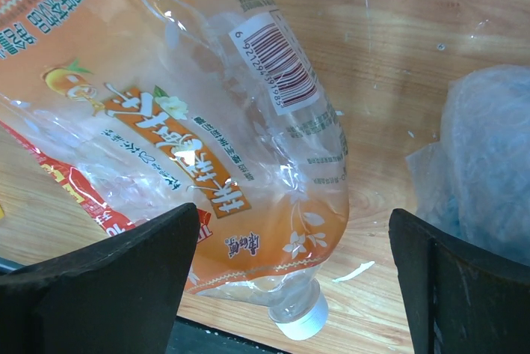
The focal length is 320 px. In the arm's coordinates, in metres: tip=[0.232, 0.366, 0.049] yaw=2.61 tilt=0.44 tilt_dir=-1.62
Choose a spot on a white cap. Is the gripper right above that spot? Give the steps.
White cap: pixel (300, 329)
Where the gripper would land: (292, 211)
Offset right in the picture ≈ 0.005 m
Offset up in the picture ≈ -0.066 m
Picture right, in the arm's axes = (cos(yaw), sin(yaw)) = (cos(2.61), sin(2.61)) = (-0.862, 0.507)
Picture up, in the arm's axes = (-sin(yaw), cos(yaw)) = (-0.507, -0.862)
Move = offset right · picture right + offset up · picture up = 0.005 · (-0.862, 0.507) + (-0.066) · (-0.507, -0.862) = (0.029, 0.059) m
Target = tip + move = (0.232, 0.366) + (0.029, 0.059) = (0.261, 0.425) m
Length of the move = √(0.029² + 0.059²) = 0.066 m
Lined up (within 0.02 m)? 0.066 ≥ 0.02, so no
